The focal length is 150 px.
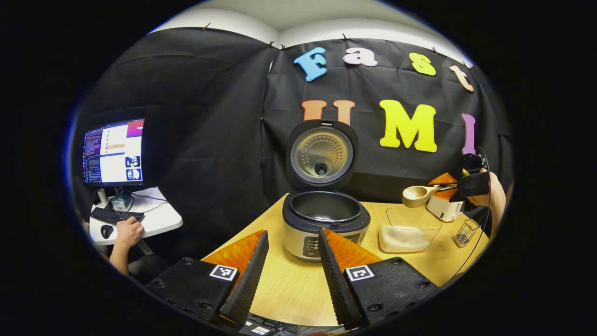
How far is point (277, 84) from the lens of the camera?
0.89 meters

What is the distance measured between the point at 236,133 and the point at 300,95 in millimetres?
495

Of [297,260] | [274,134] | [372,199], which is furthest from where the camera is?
[274,134]

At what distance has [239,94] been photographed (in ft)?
2.59

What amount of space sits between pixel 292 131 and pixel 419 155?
658mm

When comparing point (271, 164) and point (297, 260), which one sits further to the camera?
point (271, 164)

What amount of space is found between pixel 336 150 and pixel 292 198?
0.21 m

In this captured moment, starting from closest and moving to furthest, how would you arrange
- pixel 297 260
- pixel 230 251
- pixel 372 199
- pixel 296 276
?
pixel 230 251 < pixel 296 276 < pixel 297 260 < pixel 372 199

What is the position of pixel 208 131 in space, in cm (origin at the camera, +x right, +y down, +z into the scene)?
(-51.6, -25.0, 71.7)

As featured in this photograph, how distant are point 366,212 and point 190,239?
1031 mm

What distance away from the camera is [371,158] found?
69.8cm

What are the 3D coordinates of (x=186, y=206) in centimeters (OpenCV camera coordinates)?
(-67.2, 25.4, 68.1)

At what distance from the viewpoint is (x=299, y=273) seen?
0.891 ft

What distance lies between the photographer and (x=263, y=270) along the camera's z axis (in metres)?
0.27

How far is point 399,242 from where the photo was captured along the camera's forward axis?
1.017 ft

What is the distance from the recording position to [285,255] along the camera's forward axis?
341 millimetres

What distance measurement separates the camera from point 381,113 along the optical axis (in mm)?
636

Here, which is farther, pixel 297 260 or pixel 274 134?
pixel 274 134

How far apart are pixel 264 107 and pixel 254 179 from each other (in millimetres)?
563

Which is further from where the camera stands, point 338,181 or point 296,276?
point 338,181

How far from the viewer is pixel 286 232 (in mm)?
317

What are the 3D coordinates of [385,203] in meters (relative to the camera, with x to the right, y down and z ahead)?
(0.501, 0.220, 0.720)

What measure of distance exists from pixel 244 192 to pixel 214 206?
23.1 cm
